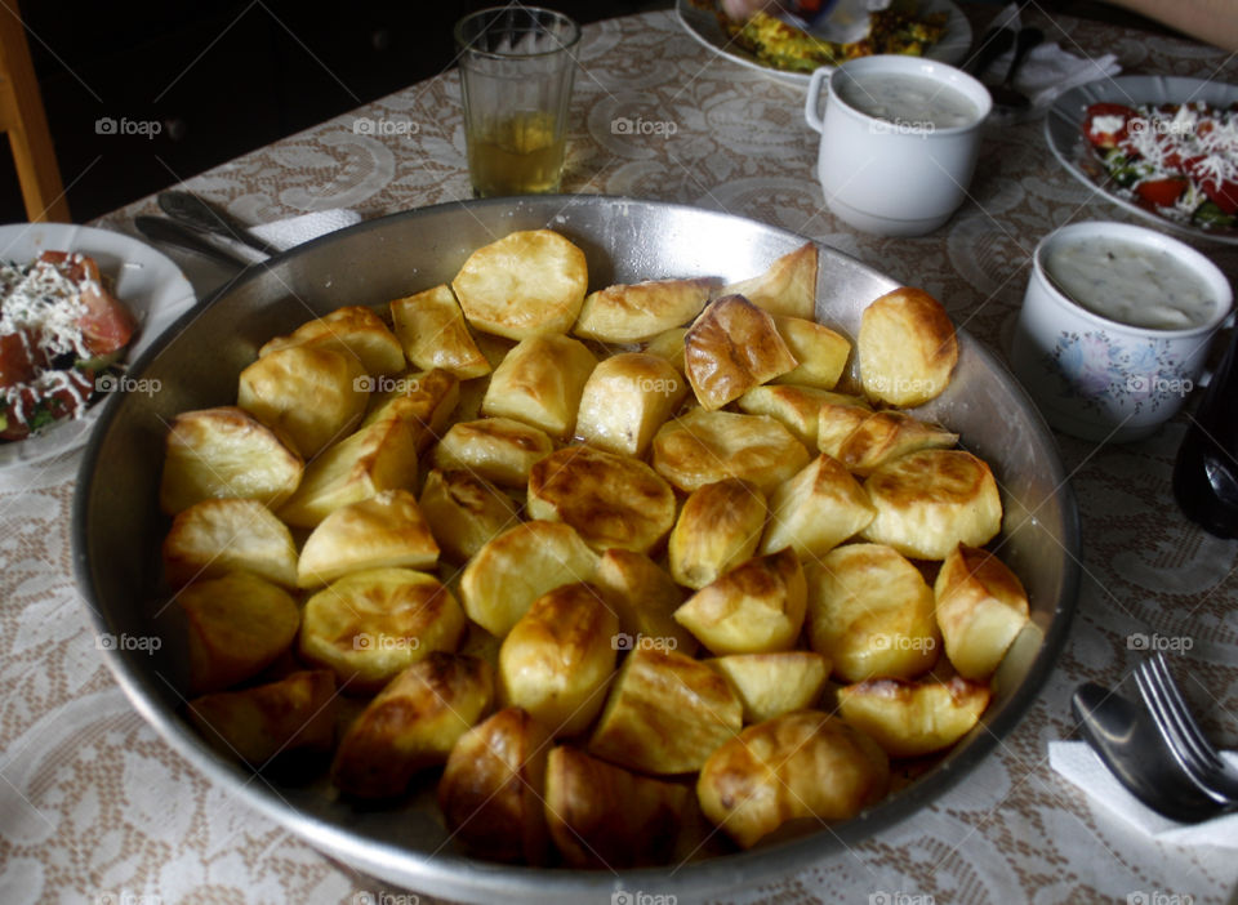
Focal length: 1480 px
Q1. Give me the width of the white ceramic mug near 894,150, please.
A1. 9.7 centimeters

Q2. I'd like the real length of the white sauce in bowl near 1130,284, please.
A2. 8.1 centimeters

Q3. Depth to the golden brown potato near 792,775, please.
A3. 50.0 centimeters

